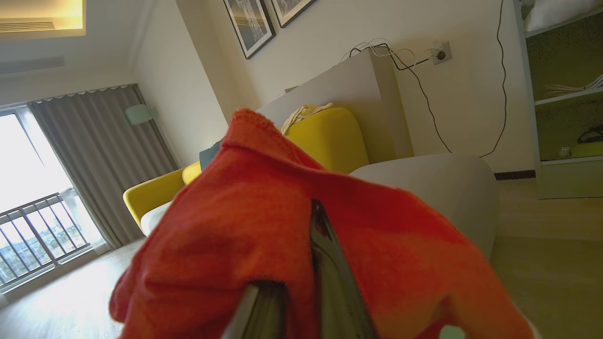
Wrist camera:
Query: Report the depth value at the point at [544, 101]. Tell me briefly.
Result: About 0.81 m from the camera.
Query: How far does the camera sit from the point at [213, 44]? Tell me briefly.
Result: It's roughly 2.18 m from the lens.
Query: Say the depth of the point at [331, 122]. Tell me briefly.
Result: 1.18 m or so.
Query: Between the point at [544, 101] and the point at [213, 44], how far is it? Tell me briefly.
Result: About 2.38 m apart.
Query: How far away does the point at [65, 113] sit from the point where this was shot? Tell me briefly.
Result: Maybe 2.78 m.
